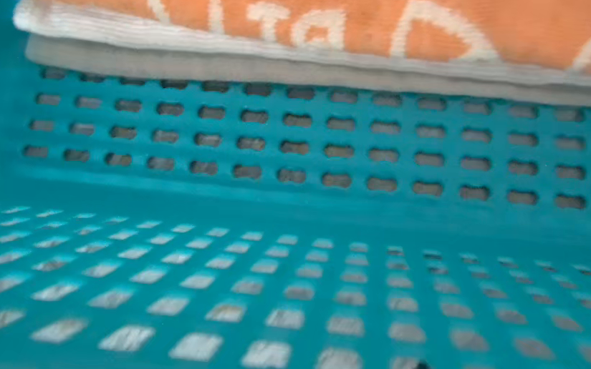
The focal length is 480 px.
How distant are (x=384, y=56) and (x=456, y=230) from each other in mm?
57

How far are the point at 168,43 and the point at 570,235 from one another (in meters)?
0.139

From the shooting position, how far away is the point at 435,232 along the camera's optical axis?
0.152 metres

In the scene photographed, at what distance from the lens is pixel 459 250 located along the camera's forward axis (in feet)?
0.478

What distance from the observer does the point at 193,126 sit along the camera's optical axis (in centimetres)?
16.7

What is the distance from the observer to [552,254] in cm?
14.5

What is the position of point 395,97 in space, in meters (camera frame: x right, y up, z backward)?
(0.034, 0.028, -0.159)

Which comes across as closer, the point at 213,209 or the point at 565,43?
the point at 565,43

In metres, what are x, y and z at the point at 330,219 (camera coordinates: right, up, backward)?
(0.012, -0.010, -0.159)

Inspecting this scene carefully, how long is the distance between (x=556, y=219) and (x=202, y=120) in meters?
0.120

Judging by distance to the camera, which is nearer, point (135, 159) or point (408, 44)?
point (408, 44)

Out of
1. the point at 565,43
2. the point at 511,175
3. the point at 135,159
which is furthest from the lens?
the point at 135,159

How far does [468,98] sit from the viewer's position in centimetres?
15.2

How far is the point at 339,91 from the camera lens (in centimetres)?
16.1

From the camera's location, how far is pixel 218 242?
136 mm

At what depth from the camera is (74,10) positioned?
0.515ft

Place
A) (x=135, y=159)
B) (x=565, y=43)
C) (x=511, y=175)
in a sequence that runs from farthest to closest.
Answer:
(x=135, y=159)
(x=511, y=175)
(x=565, y=43)

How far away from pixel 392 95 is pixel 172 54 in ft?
0.246

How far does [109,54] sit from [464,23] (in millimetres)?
117

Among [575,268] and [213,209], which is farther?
[213,209]

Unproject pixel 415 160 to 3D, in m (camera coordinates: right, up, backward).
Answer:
(0.040, 0.008, -0.157)

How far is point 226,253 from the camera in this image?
126 millimetres

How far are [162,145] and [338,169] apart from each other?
0.196 feet
